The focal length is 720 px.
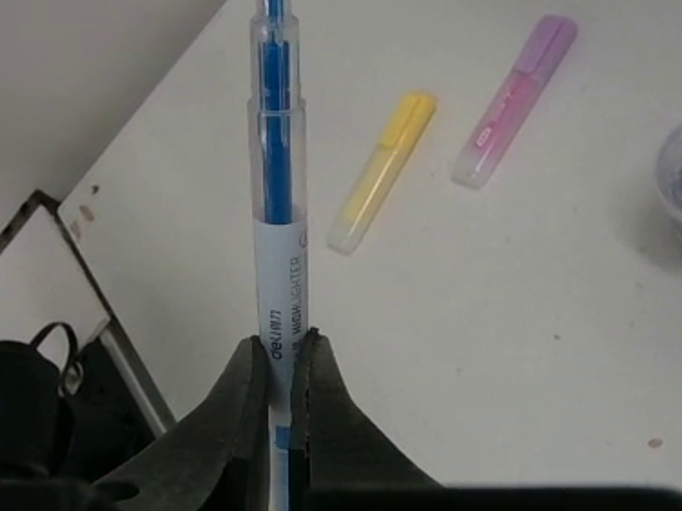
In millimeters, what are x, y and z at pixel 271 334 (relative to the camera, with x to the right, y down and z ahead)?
(-13, 15, 135)

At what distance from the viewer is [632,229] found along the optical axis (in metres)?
0.379

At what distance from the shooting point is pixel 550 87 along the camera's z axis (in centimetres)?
44.0

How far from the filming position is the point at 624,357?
0.357m

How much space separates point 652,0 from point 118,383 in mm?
447

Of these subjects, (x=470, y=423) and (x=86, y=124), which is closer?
(x=470, y=423)

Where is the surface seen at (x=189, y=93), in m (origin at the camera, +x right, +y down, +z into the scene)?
(-0.137, -0.146, 0.643)

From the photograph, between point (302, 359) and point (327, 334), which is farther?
point (327, 334)

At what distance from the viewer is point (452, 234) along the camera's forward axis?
0.437 m

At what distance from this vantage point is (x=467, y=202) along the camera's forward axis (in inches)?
17.37

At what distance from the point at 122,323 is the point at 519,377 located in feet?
1.087

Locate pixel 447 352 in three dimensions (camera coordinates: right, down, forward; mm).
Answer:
(60, 55, 409)

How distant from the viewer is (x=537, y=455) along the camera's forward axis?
1.184 feet

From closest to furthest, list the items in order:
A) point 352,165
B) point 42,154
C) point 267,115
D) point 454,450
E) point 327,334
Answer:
point 267,115 → point 454,450 → point 327,334 → point 352,165 → point 42,154

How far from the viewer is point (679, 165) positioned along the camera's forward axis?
330 mm

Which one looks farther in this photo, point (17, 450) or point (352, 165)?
point (352, 165)

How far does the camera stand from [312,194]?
513mm

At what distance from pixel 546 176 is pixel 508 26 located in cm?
12.0

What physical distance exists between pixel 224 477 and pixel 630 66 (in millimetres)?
406

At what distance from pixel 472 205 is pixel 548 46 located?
107 mm

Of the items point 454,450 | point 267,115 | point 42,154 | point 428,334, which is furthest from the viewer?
point 42,154

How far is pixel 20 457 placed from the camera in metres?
0.399

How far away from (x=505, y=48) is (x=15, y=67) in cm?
43.4
